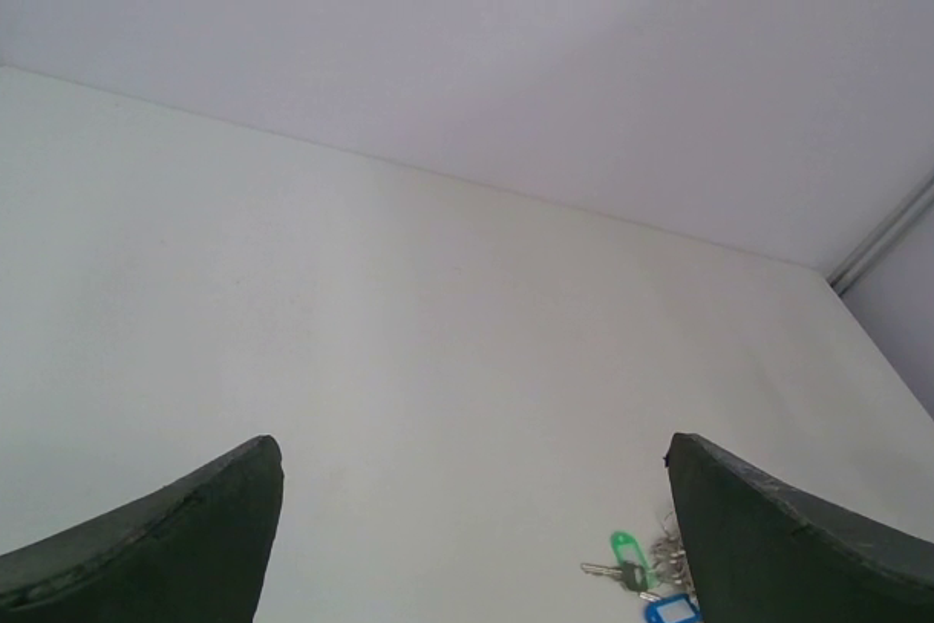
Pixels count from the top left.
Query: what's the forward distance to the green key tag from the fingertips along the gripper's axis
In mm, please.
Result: 137 mm or so.
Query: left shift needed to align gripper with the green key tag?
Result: nope
